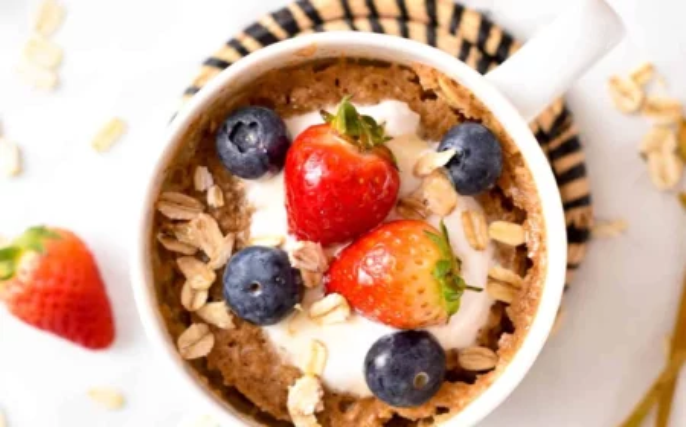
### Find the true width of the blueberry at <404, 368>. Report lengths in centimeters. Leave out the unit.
1.7

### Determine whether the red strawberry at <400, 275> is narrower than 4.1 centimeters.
yep

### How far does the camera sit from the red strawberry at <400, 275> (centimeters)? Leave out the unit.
36.0

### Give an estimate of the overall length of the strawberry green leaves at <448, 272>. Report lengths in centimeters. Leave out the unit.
1.9

